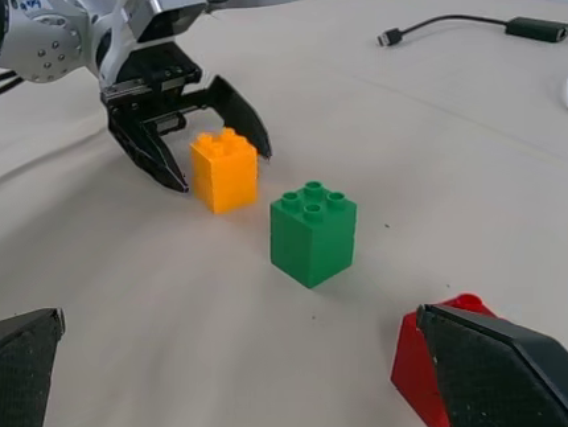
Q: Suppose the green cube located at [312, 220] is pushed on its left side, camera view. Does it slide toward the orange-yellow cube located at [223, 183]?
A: no
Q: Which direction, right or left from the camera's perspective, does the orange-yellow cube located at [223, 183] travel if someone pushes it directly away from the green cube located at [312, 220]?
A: left
